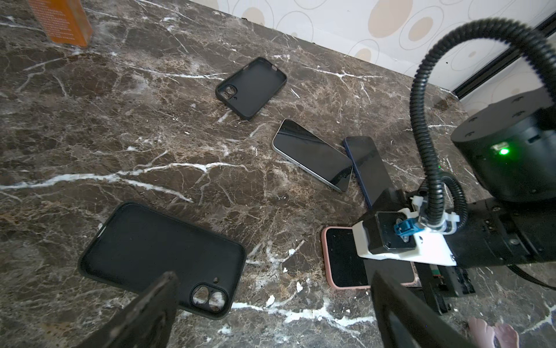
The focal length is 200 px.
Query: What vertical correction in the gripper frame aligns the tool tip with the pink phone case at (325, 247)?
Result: 0.112 m down
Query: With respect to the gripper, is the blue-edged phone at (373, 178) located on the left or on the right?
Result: right
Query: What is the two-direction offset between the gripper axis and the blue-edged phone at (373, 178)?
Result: 0.181 m right / 0.076 m down
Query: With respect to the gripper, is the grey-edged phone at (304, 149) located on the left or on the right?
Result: right
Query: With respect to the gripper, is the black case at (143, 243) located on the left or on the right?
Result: left
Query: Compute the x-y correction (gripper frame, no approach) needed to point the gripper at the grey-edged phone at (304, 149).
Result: 0.052 m right / 0.024 m down
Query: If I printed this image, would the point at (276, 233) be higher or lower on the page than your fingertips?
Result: higher
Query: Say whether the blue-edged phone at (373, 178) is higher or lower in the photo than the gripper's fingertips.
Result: higher
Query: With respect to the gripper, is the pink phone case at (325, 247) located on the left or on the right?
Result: right
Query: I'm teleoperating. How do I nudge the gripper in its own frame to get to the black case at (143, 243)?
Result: 0.137 m left / 0.065 m down / 0.093 m forward
